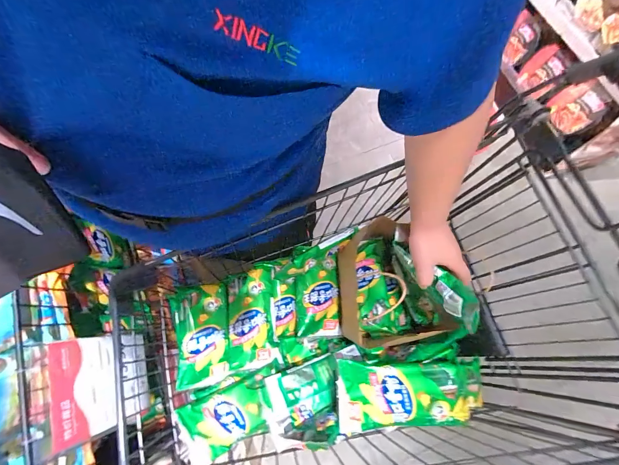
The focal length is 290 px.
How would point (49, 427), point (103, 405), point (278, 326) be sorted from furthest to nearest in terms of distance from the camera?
point (278, 326) → point (103, 405) → point (49, 427)

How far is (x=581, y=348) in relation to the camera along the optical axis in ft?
1.331

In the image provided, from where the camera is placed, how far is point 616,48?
1.009 metres

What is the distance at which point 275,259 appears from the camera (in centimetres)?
63.9

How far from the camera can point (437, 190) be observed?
1.322 ft

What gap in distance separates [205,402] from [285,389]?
0.492 ft

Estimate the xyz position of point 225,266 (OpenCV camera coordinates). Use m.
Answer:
(-0.181, 0.074, 0.621)

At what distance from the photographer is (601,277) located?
14.68 inches

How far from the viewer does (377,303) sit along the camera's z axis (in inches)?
22.87

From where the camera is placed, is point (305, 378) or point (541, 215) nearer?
point (541, 215)

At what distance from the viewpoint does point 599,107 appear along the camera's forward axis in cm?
109.4

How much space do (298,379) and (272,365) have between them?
0.192 ft

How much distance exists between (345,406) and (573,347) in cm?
34.7

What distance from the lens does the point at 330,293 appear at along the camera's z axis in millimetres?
618

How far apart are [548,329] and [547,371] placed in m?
0.072

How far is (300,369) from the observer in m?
0.531

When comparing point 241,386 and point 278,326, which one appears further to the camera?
point 278,326

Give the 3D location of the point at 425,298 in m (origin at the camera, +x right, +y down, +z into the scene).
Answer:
(0.239, 0.135, 0.589)

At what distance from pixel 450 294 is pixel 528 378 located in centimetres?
22.7

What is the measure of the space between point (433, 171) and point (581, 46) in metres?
1.332

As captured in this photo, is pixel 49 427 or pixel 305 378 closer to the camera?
pixel 49 427

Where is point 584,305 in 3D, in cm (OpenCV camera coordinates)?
(38.0, 10.1, 39.5)

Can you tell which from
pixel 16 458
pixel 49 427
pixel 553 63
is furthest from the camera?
pixel 553 63
